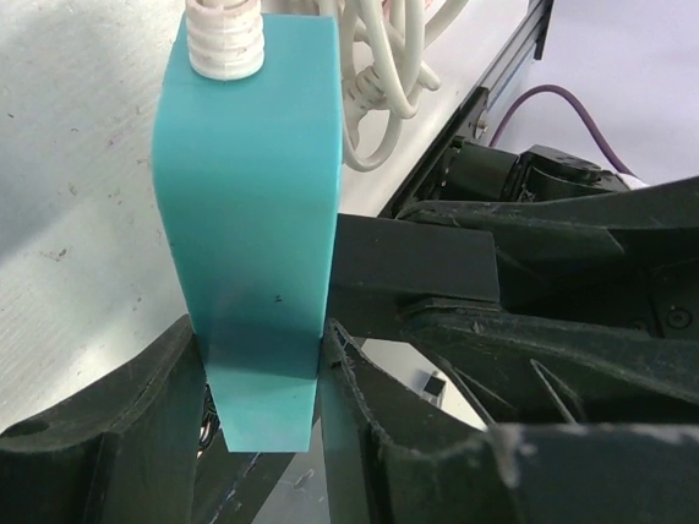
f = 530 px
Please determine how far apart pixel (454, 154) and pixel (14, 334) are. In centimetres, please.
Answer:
Roughly 39.6 cm
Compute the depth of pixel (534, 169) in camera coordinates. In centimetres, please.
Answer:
Roughly 44.3 cm
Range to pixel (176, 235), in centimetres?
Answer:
Roughly 9.1 cm
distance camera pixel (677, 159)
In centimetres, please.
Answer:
Roughly 71.6 cm
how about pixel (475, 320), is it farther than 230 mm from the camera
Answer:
No
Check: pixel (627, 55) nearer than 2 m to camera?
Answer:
Yes
